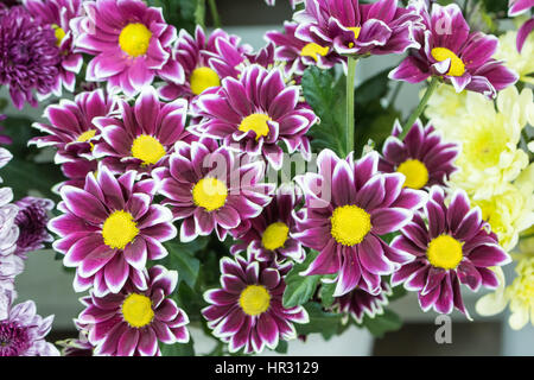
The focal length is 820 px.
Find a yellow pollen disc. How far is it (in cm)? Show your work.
Position in the image: (350, 225)
Edge pixels: (338, 242), (360, 208)
Size in the image = √((360 - 338)² + (242 - 208)²) = 40 px
Real size ≈ 1.7 cm
Distance = focal length · real size / size in the image = 820 · 1.7 / 40 = 34.9 cm
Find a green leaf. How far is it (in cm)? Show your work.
Position in the image: (300, 284)
Edge pixels: (288, 308), (313, 251)
Size in the image = √((313 - 288)² + (308 - 251)²) = 62 px
Real size ≈ 2.8 cm
Distance = focal length · real size / size in the image = 820 · 2.8 / 62 = 37.0 cm
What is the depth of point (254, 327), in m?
0.415
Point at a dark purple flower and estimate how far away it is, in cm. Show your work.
Position in the image: (447, 252)
Edge pixels: (436, 310), (461, 190)
Size in the image = √((461 - 436)² + (310 - 190)²) = 123 px
Real size ≈ 5.5 cm
Distance = focal length · real size / size in the image = 820 · 5.5 / 123 = 36.7 cm
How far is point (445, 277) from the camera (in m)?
0.372
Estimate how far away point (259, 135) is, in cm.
36.4
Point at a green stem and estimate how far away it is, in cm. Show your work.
Position in the image: (350, 103)
Edge pixels: (348, 153), (351, 57)
Size in the image = √((351 - 348)² + (153 - 57)²) = 96 px
Real size ≈ 4.2 cm
Distance = focal length · real size / size in the image = 820 · 4.2 / 96 = 35.9 cm
